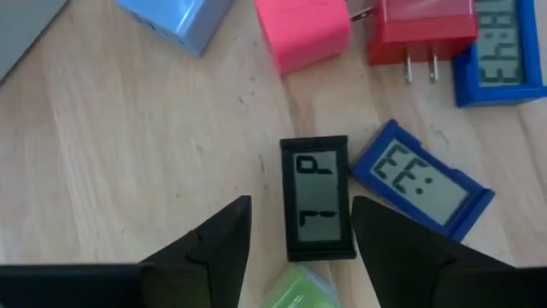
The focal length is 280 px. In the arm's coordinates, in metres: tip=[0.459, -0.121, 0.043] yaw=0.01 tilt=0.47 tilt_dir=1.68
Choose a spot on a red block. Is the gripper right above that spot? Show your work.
Red block: at (424, 26)
Going straight down, the gripper lands at: (299, 201)
Gap right in the image ≈ 0.058 m
Gap up in the image ≈ 0.078 m
Image right, in the arm's axes = (cos(yaw), sin(yaw)) = (cos(0.01), sin(0.01)) = (1.000, 0.010)
Image up, in the arm's axes = (-sin(yaw), cos(yaw)) = (-0.010, 1.000)
Move = gap right × image right + gap up × image up = 0.058 × (1.000, 0.010) + 0.078 × (-0.010, 1.000) = (0.057, 0.079) m
Goal = tip + move = (0.459, -0.121) + (0.057, 0.079) = (0.516, -0.042) m
Length of the move = √(0.057² + 0.079²) = 0.097 m
Lined up (within 0.02 m)? 0.097 ≥ 0.02, so no
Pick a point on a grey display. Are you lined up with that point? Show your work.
Grey display: at (316, 171)
Going straight down, the gripper lands at: (299, 201)
Gap right in the image ≈ 0.009 m
Gap up in the image ≈ 0.015 m
Image right, in the arm's axes = (cos(yaw), sin(yaw)) = (cos(0.01), sin(0.01)) = (1.000, 0.010)
Image up, in the arm's axes = (-sin(yaw), cos(yaw)) = (-0.010, 1.000)
Move = gap right × image right + gap up × image up = 0.009 × (1.000, 0.010) + 0.015 × (-0.010, 1.000) = (0.009, 0.015) m
Goal = tip + move = (0.459, -0.121) + (0.009, 0.015) = (0.468, -0.106) m
Length of the move = √(0.009² + 0.015²) = 0.017 m
Lined up (within 0.02 m)? 0.017 < 0.02, so yes
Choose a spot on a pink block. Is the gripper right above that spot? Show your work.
Pink block: at (304, 25)
Going straight down, the gripper lands at: (299, 201)
Gap right in the image ≈ 0.004 m
Gap up in the image ≈ 0.079 m
Image right, in the arm's axes = (cos(yaw), sin(yaw)) = (cos(0.01), sin(0.01)) = (1.000, 0.010)
Image up, in the arm's axes = (-sin(yaw), cos(yaw)) = (-0.010, 1.000)
Move = gap right × image right + gap up × image up = 0.004 × (1.000, 0.010) + 0.079 × (-0.010, 1.000) = (0.003, 0.079) m
Goal = tip + move = (0.459, -0.121) + (0.003, 0.079) = (0.462, -0.042) m
Length of the move = √(0.003² + 0.079²) = 0.079 m
Lined up (within 0.02 m)? 0.079 ≥ 0.02, so no
